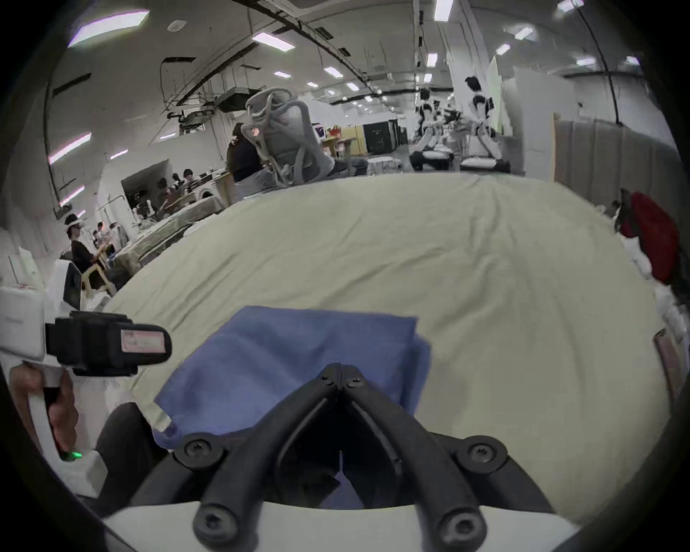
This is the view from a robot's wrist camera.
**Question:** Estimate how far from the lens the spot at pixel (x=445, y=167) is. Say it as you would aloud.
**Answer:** two hundred eighty-nine centimetres

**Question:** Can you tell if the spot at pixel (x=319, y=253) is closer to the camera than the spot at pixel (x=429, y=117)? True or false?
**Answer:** true

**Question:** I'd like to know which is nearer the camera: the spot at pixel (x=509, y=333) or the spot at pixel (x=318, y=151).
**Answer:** the spot at pixel (x=509, y=333)

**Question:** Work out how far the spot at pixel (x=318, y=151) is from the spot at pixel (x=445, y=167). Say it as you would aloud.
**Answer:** two hundred seventy-seven centimetres

